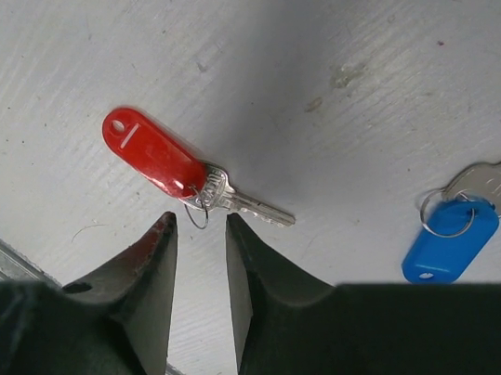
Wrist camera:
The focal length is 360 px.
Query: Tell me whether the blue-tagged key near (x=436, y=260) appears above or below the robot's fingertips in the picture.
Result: below
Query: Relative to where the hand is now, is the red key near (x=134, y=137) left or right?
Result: left
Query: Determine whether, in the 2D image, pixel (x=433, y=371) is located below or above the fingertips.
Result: below
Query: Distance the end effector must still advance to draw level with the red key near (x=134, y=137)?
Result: 2.6cm
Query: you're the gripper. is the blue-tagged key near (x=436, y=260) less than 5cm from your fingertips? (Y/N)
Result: N
